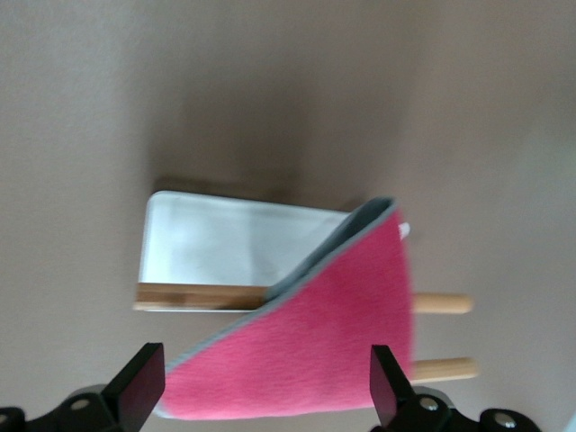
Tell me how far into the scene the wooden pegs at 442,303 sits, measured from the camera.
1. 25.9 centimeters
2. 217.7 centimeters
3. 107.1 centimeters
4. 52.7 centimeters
1
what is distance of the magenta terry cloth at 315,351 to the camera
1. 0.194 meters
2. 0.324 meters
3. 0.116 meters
1
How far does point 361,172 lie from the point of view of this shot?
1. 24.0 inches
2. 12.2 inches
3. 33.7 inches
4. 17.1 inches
2
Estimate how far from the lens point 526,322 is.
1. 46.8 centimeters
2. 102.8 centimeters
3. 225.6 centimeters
1
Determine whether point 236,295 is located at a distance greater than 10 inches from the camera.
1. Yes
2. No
2
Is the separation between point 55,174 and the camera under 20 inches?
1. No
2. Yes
2
